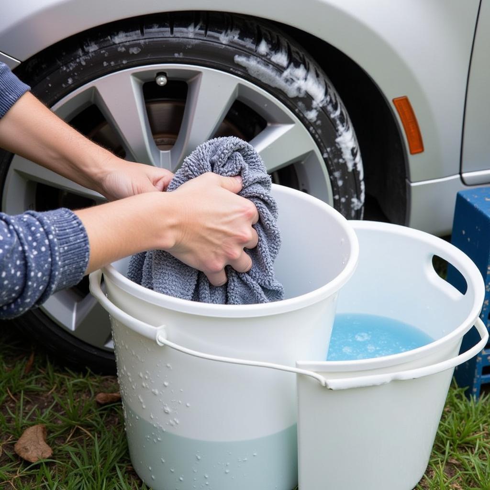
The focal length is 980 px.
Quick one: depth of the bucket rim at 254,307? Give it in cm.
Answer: ~121.5 centimeters
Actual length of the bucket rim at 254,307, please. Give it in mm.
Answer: ~296 millimeters
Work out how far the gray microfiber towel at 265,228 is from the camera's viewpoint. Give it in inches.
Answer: ~54.2 inches
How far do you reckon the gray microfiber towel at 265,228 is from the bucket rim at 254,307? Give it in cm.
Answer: ~19.2 centimeters
